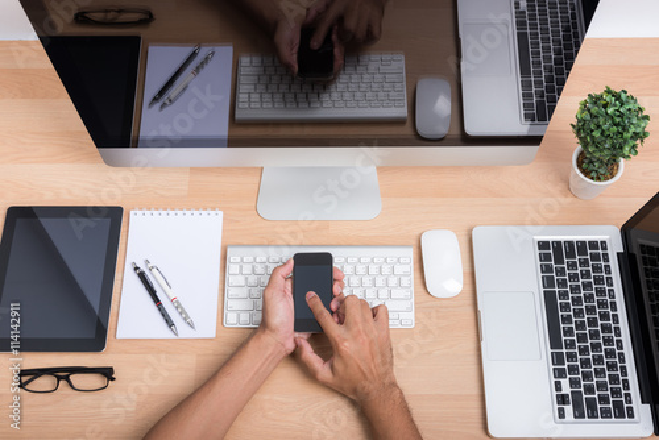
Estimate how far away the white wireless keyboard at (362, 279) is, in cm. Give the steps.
Edge pixels: (223, 288), (413, 286)
Real size across the view ≈ 36.5 cm
Size in pixels = √((413 − 223)² + (288 − 286)²) = 190 px
Focal length ≈ 510 px
Distance from the camera = focal length × real size / size in pixels = 510 × 36.5 / 190 = 98.0 cm
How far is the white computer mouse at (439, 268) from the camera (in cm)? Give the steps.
Edge pixels: (438, 229), (446, 298)
Real size across the view ≈ 13.5 cm
Size in pixels = √((446 − 438)² + (298 − 229)²) = 69 px
Distance from the camera = focal length × real size / size in pixels = 510 × 13.5 / 69 = 99.8 cm
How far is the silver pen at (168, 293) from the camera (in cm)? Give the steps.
Edge pixels: (146, 258), (195, 328)
Real size across the view ≈ 16.2 cm
Size in pixels = √((195 − 146)² + (328 − 258)²) = 85 px
Distance from the camera = focal length × real size / size in pixels = 510 × 16.2 / 85 = 97.2 cm
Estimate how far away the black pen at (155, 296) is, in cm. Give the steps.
Edge pixels: (133, 262), (177, 335)
Real size across the view ≈ 16.3 cm
Size in pixels = √((177 − 133)² + (335 − 262)²) = 85 px
Distance from the camera = focal length × real size / size in pixels = 510 × 16.3 / 85 = 97.8 cm
